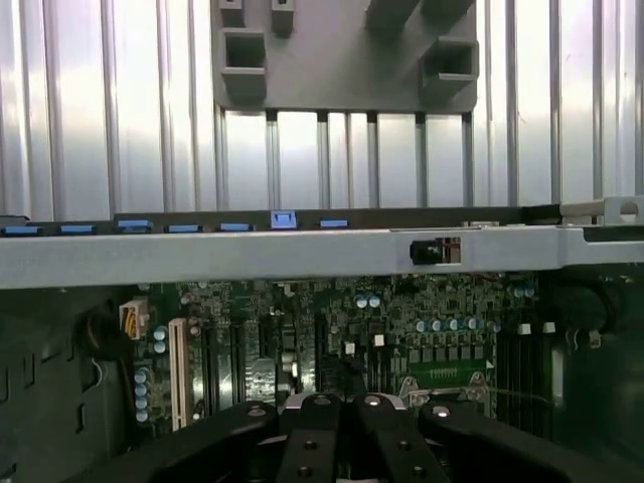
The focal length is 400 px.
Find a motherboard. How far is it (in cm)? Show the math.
Position in the image: (217, 344)
Endpoints: (134, 361), (498, 340)
Size in pixels = √((498 - 134)² + (361 - 340)²) = 365 px
Real size ≈ 27.5 cm
Distance from the camera = focal length × real size / size in pixels = 400 × 27.5 / 365 = 30.1 cm
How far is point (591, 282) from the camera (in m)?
0.27
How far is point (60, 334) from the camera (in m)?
0.20
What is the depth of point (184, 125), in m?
0.30
